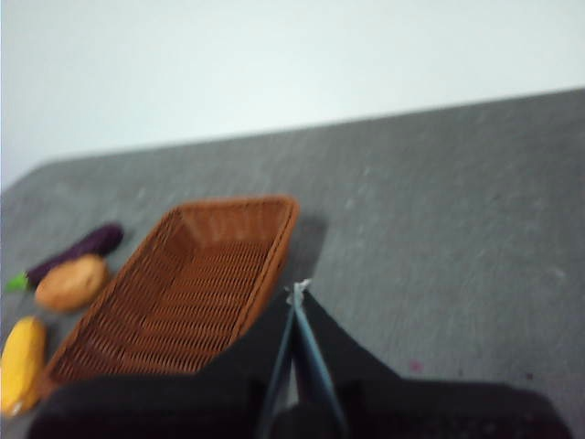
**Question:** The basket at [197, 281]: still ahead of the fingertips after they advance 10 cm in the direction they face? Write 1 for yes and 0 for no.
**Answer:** 1

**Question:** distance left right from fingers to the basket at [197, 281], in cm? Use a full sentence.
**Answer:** The lateral move that lines the hand up with the basket at [197, 281] is 12.6 cm to the left.

